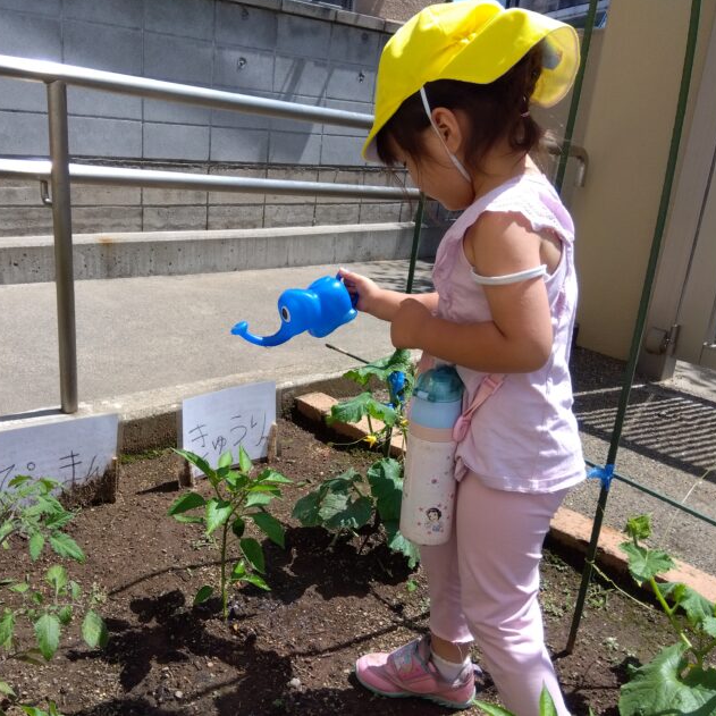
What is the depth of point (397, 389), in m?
1.947
